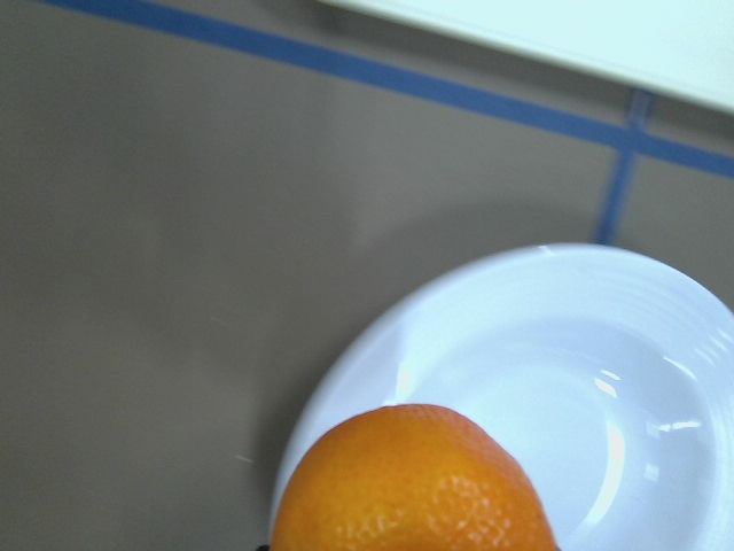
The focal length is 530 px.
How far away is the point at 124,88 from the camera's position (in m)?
0.206

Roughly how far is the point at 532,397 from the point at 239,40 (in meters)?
0.196

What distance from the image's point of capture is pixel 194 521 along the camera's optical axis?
0.749 ft

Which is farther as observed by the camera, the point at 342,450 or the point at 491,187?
the point at 491,187

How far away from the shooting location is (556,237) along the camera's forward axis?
0.798 ft

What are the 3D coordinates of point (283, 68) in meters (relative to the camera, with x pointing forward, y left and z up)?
(0.215, 0.034, 0.085)

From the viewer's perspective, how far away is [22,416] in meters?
0.212

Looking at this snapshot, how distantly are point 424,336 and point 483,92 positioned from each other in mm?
110

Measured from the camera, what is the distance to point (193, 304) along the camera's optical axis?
219 mm

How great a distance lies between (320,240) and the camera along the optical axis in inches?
8.85

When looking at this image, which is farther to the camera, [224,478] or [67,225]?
[224,478]

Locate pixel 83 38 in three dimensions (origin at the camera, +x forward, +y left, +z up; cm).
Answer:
(20.2, 10.8, 9.1)

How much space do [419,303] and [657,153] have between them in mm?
142

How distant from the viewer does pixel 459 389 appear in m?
0.226

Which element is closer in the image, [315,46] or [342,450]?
[342,450]

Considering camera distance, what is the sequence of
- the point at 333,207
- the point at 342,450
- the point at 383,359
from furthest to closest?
the point at 333,207 > the point at 383,359 > the point at 342,450

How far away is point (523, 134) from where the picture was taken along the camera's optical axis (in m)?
0.235

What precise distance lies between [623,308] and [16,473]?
0.255m

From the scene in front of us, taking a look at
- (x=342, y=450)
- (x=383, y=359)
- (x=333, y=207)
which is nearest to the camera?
(x=342, y=450)

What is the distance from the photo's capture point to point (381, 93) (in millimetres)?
223

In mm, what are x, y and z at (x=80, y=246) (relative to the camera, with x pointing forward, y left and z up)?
(209, 113, 13)

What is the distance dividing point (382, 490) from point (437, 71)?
0.172 meters

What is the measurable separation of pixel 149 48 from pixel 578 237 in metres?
0.198
